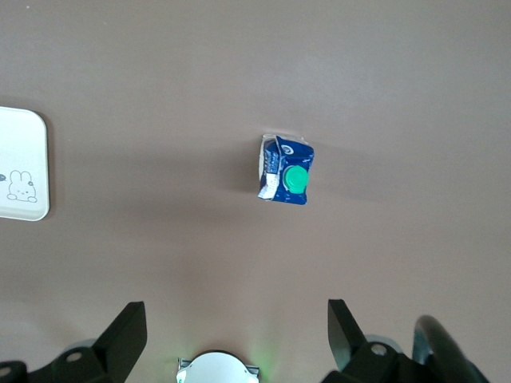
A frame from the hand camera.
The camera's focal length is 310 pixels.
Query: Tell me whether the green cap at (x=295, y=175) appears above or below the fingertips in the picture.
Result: above
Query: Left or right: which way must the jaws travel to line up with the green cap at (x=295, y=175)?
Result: right
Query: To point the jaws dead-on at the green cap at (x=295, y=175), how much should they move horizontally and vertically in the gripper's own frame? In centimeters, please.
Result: right: 6.2, up: 5.5
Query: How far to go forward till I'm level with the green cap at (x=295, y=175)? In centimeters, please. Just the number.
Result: 23.7
